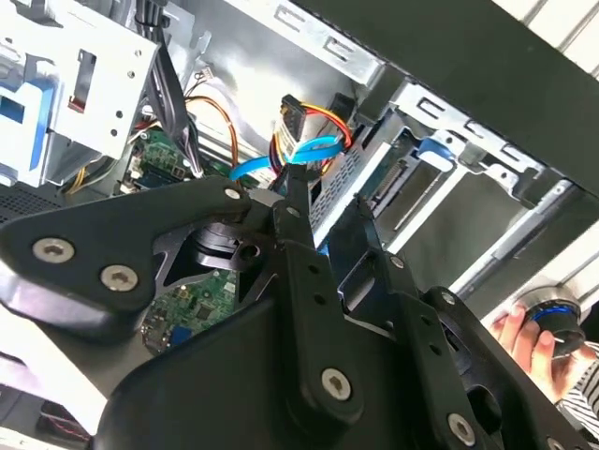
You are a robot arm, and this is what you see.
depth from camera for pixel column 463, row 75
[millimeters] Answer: 147 mm
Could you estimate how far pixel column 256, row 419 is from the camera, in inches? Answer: 2 in
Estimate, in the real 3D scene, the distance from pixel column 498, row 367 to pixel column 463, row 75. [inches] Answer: 4 in
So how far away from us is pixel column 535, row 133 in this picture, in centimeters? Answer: 16 cm
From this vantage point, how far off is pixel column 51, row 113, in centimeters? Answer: 17 cm
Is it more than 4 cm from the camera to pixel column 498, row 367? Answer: yes
